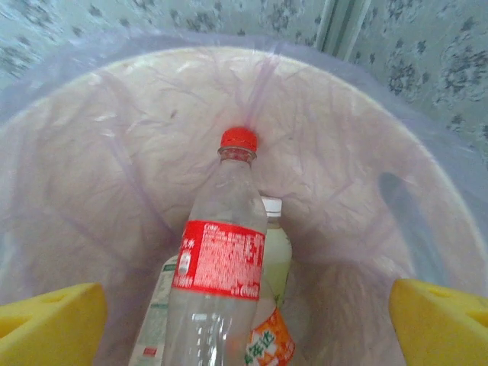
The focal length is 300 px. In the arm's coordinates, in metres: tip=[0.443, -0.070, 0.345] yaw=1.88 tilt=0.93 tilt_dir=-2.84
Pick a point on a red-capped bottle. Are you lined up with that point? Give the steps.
Red-capped bottle: pixel (214, 295)
Where the gripper would land, going straight down: (247, 318)
Gap right in the image ≈ -0.020 m
Gap up in the image ≈ 0.013 m
Image right, in the arm's axes = (cos(yaw), sin(yaw)) = (cos(1.88), sin(1.88)) = (-0.304, 0.953)
Image up, in the arm's axes = (-sin(yaw), cos(yaw)) = (-0.953, -0.304)
Move = gap right * image right + gap up * image up = -0.020 * (-0.304, 0.953) + 0.013 * (-0.953, -0.304) = (-0.006, -0.023) m
Goal = tip + move = (0.443, -0.070) + (-0.006, -0.023) = (0.437, -0.093) m
Distance to move = sqrt((-0.006)^2 + (-0.023)^2) = 0.024 m
Lined up (within 0.02 m)? 0.024 >= 0.02, so no
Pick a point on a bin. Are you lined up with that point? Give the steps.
Bin: pixel (112, 127)
Where the gripper would land, going straight down: (247, 318)
Gap right in the image ≈ -0.097 m
Gap up in the image ≈ 0.128 m
Image right, in the arm's axes = (cos(yaw), sin(yaw)) = (cos(1.88), sin(1.88)) = (-0.304, 0.953)
Image up, in the arm's axes = (-sin(yaw), cos(yaw)) = (-0.953, -0.304)
Move = gap right * image right + gap up * image up = -0.097 * (-0.304, 0.953) + 0.128 * (-0.953, -0.304) = (-0.092, -0.131) m
Goal = tip + move = (0.443, -0.070) + (-0.092, -0.131) = (0.351, -0.201) m
Distance to move = sqrt((-0.092)^2 + (-0.131)^2) = 0.160 m
Lined up (within 0.02 m)? 0.160 >= 0.02, so no
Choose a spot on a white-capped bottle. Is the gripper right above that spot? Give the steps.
White-capped bottle: pixel (277, 261)
Where the gripper would land, going straight down: (247, 318)
Gap right in the image ≈ 0.031 m
Gap up in the image ≈ 0.058 m
Image right, in the arm's axes = (cos(yaw), sin(yaw)) = (cos(1.88), sin(1.88)) = (-0.304, 0.953)
Image up, in the arm's axes = (-sin(yaw), cos(yaw)) = (-0.953, -0.304)
Move = gap right * image right + gap up * image up = 0.031 * (-0.304, 0.953) + 0.058 * (-0.953, -0.304) = (-0.065, 0.012) m
Goal = tip + move = (0.443, -0.070) + (-0.065, 0.012) = (0.378, -0.058) m
Distance to move = sqrt((-0.065)^2 + 0.012^2) = 0.066 m
Lined up (within 0.02 m)? 0.066 >= 0.02, so no
